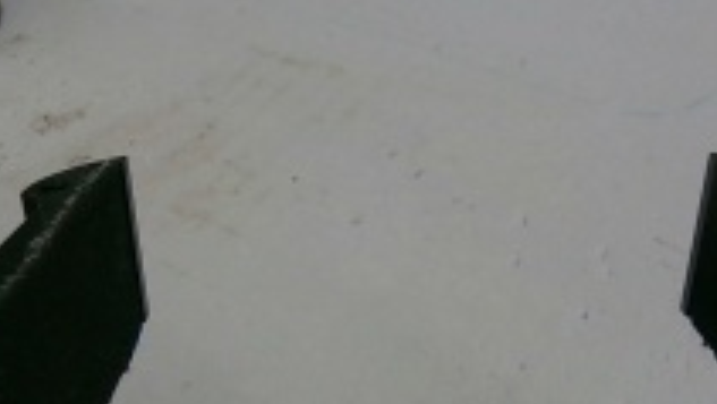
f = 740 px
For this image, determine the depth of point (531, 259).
about 0.24 metres
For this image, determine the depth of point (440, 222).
about 0.25 metres
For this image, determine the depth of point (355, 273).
about 0.23 metres
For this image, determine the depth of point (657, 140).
about 0.28 metres
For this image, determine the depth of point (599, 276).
about 0.23 metres
